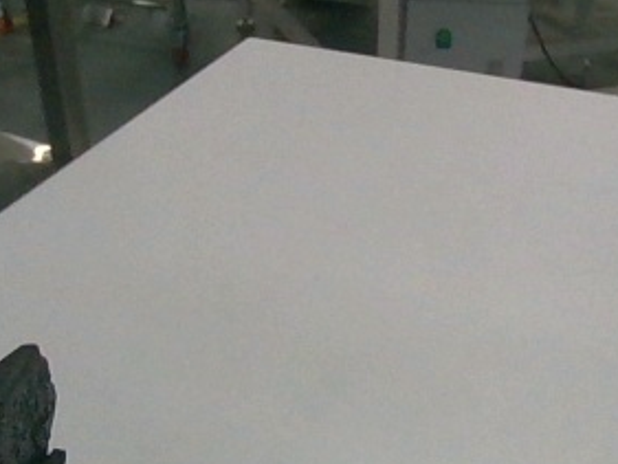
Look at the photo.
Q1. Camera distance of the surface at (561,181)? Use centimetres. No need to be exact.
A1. 65

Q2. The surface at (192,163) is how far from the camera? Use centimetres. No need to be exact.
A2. 69

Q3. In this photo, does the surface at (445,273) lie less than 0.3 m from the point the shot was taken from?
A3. Nope

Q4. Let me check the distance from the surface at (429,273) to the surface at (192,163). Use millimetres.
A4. 225

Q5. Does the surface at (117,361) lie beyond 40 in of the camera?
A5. Nope

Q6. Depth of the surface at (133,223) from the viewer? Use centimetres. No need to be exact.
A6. 62

